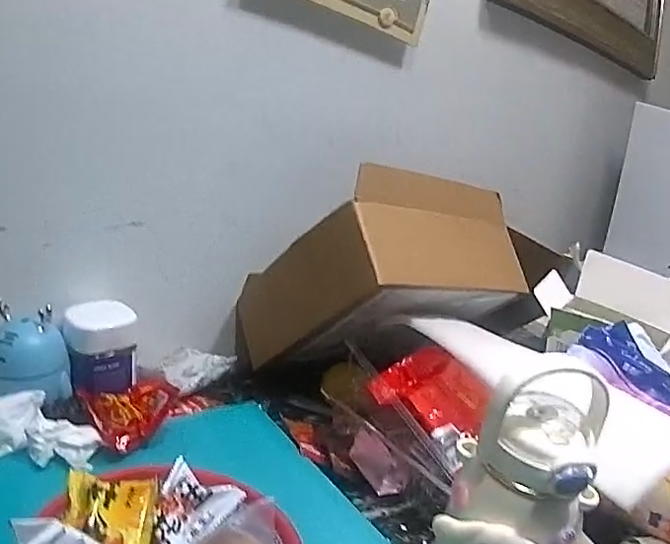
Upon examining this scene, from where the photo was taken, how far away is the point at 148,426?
20.20 inches

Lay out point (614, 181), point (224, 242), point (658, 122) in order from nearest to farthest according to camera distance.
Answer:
point (224, 242) → point (658, 122) → point (614, 181)

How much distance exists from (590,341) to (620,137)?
70.4 centimetres

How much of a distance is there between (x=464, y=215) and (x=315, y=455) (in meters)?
0.303

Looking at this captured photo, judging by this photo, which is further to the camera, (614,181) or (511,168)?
(614,181)

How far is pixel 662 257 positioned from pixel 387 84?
21.57 inches

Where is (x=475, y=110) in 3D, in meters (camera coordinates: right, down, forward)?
(0.204, -0.243, 0.854)

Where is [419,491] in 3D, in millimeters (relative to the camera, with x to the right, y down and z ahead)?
(79, 194, 517)

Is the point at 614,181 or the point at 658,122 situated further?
the point at 614,181

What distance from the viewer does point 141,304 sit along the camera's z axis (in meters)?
0.636

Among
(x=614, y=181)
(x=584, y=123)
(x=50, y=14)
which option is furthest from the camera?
(x=614, y=181)

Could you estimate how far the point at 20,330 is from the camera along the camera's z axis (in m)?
0.504

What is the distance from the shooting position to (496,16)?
32.33 inches

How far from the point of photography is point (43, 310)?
50.9 cm

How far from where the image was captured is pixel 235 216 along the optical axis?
0.677 meters

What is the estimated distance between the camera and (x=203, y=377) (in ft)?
2.019

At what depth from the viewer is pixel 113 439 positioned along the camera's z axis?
491mm

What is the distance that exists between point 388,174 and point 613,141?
743mm

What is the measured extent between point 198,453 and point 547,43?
0.820 metres

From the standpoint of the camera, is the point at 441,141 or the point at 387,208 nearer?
the point at 387,208

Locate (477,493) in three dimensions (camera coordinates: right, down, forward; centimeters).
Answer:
(9.9, 14.4, 38.1)

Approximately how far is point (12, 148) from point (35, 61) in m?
0.086

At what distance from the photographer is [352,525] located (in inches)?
17.89
